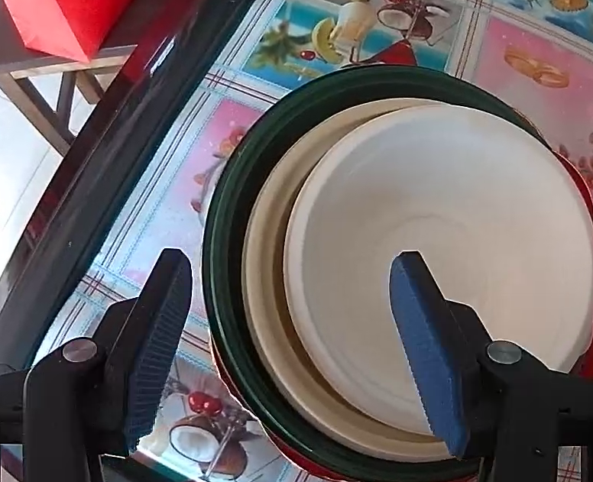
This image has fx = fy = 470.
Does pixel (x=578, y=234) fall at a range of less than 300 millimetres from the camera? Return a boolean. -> True
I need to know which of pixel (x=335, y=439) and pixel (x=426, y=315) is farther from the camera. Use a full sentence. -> In terms of distance to the camera, between pixel (x=335, y=439) and pixel (x=426, y=315) the larger belongs to pixel (x=335, y=439).
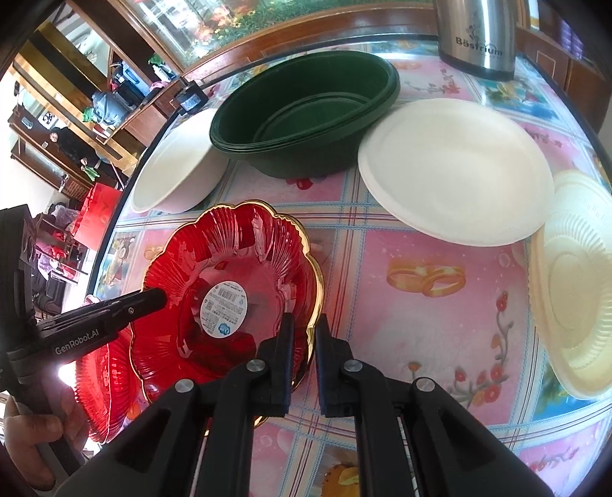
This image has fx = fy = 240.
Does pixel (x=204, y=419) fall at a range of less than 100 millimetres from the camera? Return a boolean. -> True
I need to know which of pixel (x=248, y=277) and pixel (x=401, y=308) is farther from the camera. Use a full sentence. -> In terms of distance to the camera, between pixel (x=248, y=277) and pixel (x=401, y=308) the larger belongs to pixel (x=248, y=277).
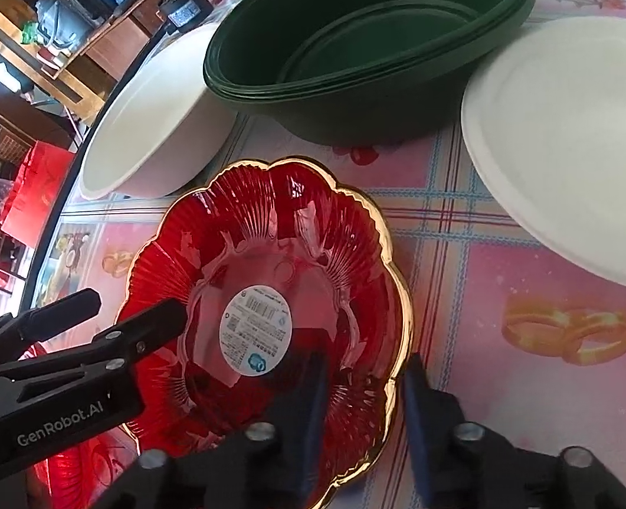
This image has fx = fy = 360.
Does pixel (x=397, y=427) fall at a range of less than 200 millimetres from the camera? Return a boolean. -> True
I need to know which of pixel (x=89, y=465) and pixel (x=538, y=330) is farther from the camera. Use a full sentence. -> In terms of distance to the camera, between pixel (x=89, y=465) and pixel (x=538, y=330) the larger belongs to pixel (x=89, y=465).
